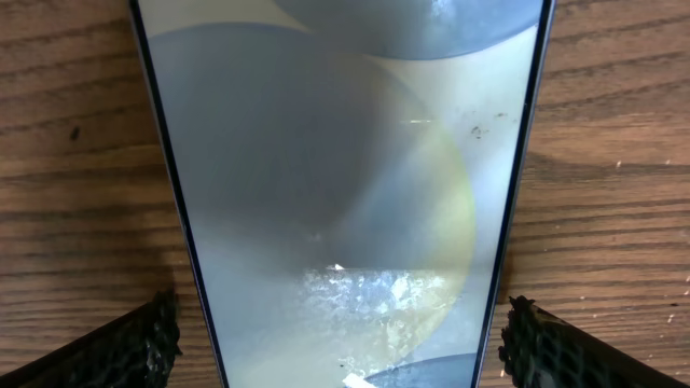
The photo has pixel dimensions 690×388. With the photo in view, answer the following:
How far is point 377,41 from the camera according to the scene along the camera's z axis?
0.218 feet

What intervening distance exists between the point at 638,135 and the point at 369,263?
7.1 cm

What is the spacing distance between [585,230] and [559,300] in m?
0.024

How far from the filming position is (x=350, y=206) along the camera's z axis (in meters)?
0.081

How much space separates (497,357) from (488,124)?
8.0cm

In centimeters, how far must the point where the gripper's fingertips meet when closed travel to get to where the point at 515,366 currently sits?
5.1

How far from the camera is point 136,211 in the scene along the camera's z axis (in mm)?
86

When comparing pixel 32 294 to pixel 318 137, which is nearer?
pixel 318 137

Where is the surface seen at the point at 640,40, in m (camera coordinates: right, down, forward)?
(0.063, -0.033, 0.074)

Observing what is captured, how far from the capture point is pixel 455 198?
8.2cm

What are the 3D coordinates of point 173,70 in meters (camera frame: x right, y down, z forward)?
(-0.034, -0.024, 0.068)

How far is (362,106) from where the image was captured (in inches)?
2.82

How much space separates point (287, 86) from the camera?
6.9 cm

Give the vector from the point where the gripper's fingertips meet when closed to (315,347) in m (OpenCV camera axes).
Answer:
(-0.008, 0.009, 0.003)

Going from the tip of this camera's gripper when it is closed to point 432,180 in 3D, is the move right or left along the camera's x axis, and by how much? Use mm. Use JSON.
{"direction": "right", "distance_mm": 21}

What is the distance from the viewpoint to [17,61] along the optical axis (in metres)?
0.071

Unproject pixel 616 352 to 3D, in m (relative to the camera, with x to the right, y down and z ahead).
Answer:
(0.052, 0.030, 0.066)

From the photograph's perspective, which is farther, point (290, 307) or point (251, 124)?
point (290, 307)

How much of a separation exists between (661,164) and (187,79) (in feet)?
0.368

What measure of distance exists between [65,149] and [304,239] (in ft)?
0.191

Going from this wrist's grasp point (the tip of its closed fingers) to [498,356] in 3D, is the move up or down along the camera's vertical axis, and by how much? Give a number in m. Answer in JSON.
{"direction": "down", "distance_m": 0.018}

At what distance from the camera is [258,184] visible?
7.8cm

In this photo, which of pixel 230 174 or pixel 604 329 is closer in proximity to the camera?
pixel 230 174

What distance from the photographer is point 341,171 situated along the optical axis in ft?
0.254

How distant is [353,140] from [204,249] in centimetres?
4.5
